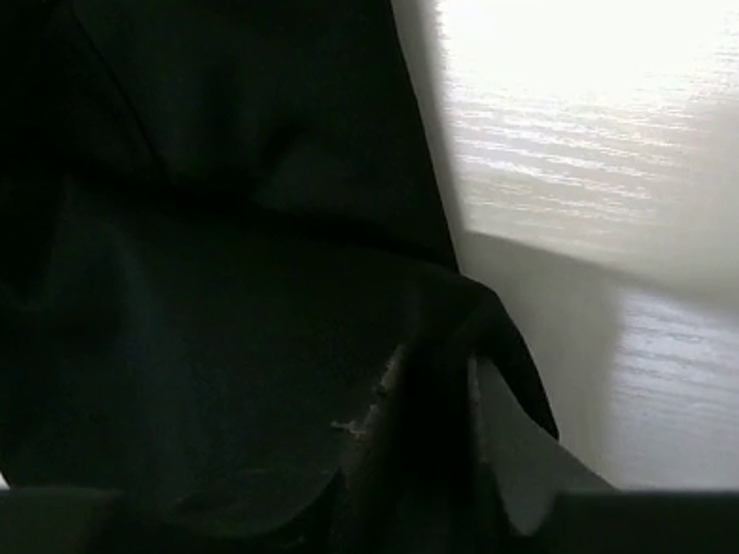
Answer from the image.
Operator: how far the spot at [664, 418] from the spot at [653, 356]
(Unit: inches)
Robot: 0.6
Operator: I want to know how far the spot at [392, 101] is from the camera. (Unit: inches)
Robot: 6.6
Operator: How far into the scene is the spot at [653, 356], counting from the camera? (Unit: inches)
Robot: 6.4
Operator: For the spot at [664, 418] and the spot at [505, 422], which is farther from the camera?
Robot: spot at [664, 418]
Operator: How far does the spot at [206, 256] lie from the point of view of this shot? (Unit: inches)
Robot: 7.7
Operator: Quick one: depth of the spot at [326, 0]? (Unit: inches)
Robot: 6.5
Operator: How far away from the viewer does the spot at [267, 322] sit? (Unit: inches)
Robot: 7.4
